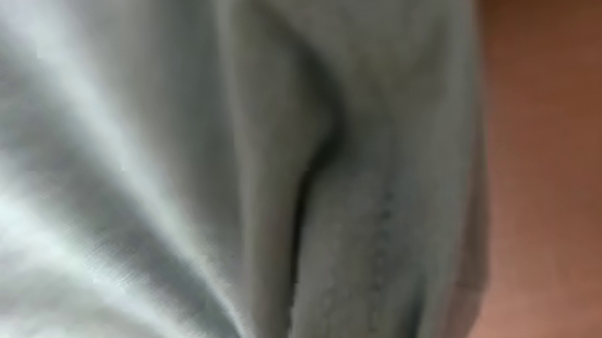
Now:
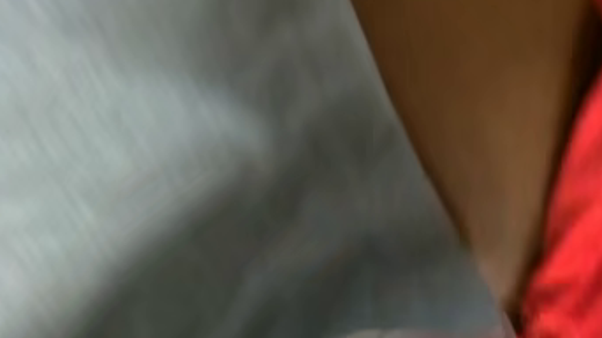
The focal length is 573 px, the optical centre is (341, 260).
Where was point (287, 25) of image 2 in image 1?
out of view
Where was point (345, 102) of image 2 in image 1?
out of view
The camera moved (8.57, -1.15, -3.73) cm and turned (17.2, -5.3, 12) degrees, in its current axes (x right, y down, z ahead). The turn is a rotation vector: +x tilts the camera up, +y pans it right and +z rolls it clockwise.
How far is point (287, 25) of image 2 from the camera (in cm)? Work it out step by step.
Match in image 1: out of view, so can't triangulate
Depth ≈ 15.5 cm
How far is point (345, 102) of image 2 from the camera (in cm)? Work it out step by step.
Match in image 1: out of view, so can't triangulate
Depth ≈ 16.2 cm
